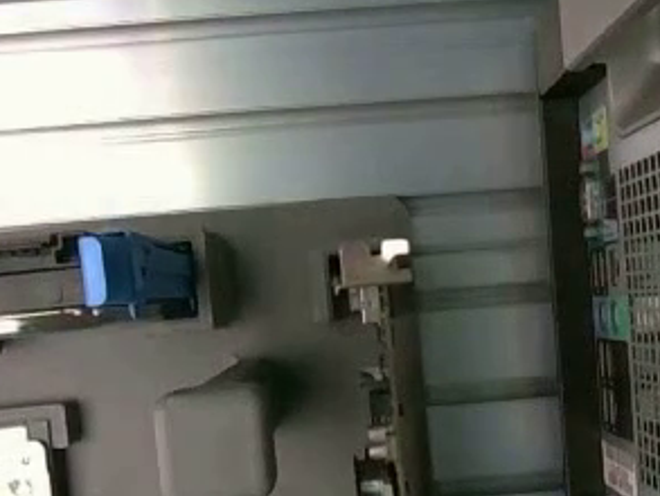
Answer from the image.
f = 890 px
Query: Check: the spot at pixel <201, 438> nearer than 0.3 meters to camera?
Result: yes
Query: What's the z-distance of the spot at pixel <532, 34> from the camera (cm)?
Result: The range from the camera to the spot at pixel <532, 34> is 37.7 centimeters.
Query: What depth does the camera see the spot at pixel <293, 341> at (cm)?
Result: Along the camera's viewing axis, the spot at pixel <293, 341> is 36.7 centimeters out.
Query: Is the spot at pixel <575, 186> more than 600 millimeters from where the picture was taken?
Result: no
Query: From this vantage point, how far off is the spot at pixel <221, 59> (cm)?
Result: In this image, the depth of the spot at pixel <221, 59> is roughly 37.9 centimeters.
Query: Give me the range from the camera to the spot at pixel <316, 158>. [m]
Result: The distance from the camera to the spot at pixel <316, 158> is 0.376 meters.
